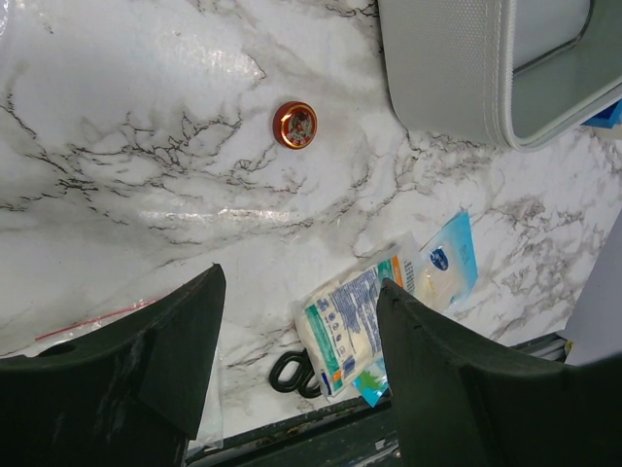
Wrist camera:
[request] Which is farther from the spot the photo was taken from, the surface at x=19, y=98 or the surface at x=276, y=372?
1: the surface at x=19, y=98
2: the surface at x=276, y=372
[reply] 2
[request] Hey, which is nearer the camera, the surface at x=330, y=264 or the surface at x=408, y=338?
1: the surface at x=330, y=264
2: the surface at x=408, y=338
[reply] 2
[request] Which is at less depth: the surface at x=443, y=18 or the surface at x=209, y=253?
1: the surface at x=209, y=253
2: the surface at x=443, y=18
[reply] 2
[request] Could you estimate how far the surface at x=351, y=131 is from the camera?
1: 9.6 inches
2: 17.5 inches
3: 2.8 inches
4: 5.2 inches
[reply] 1
